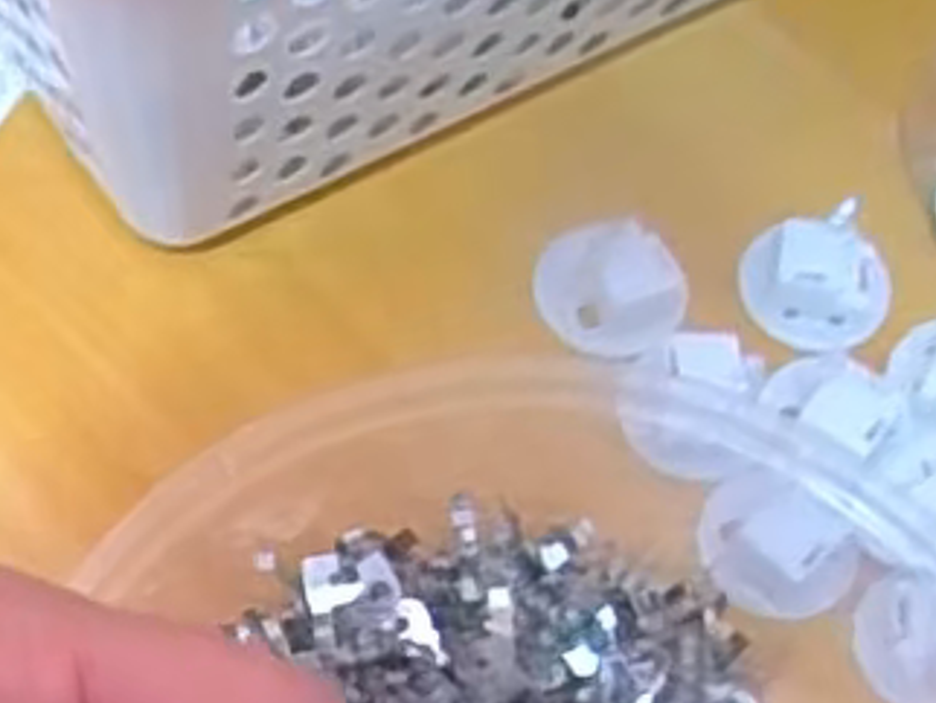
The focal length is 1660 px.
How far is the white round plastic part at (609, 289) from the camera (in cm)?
35.5
